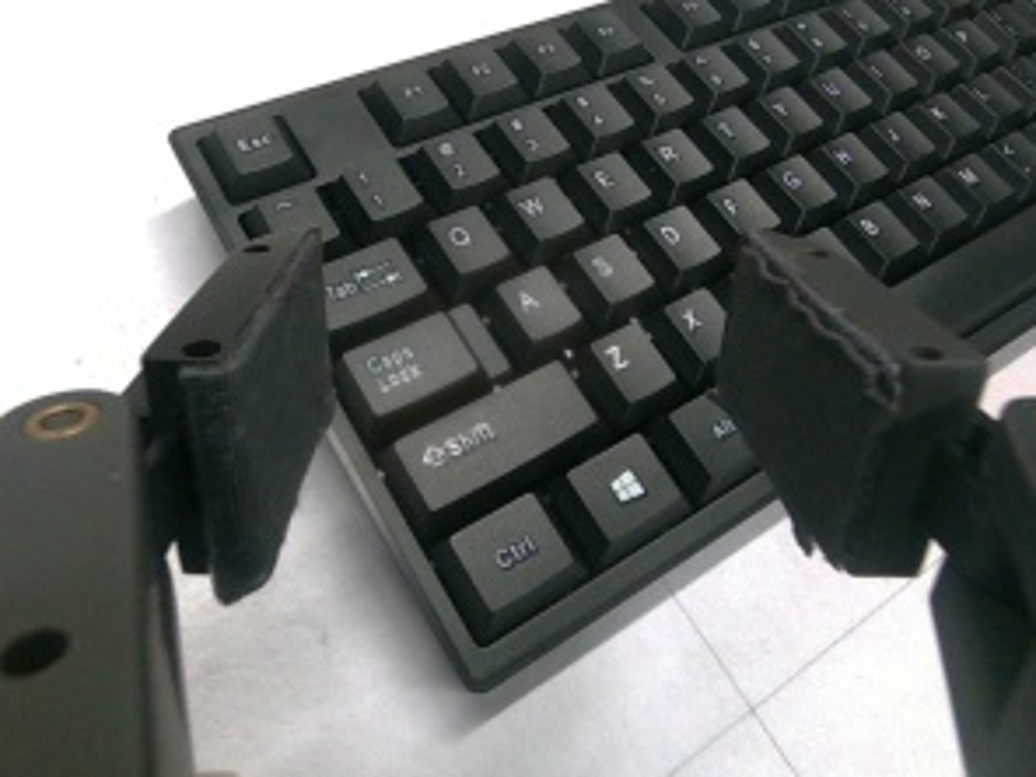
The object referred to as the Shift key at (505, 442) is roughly 38 mm long.
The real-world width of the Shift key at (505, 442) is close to 17 mm.
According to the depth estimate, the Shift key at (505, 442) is 134 mm from the camera.
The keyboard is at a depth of 199 mm.
